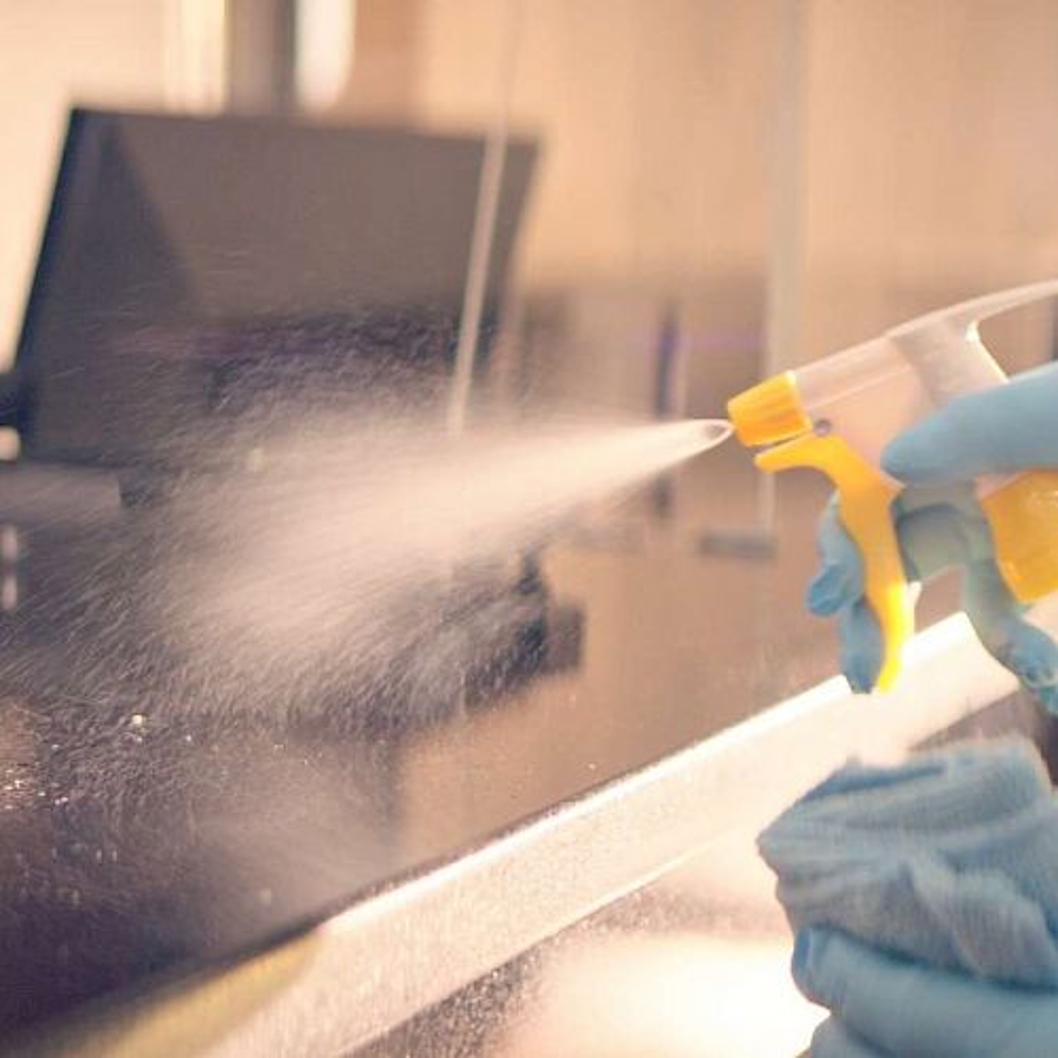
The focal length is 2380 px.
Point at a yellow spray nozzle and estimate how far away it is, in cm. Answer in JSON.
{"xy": [855, 498], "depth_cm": 60.8}
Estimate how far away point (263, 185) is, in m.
0.762
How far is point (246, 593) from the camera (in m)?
0.729
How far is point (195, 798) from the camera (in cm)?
59.8
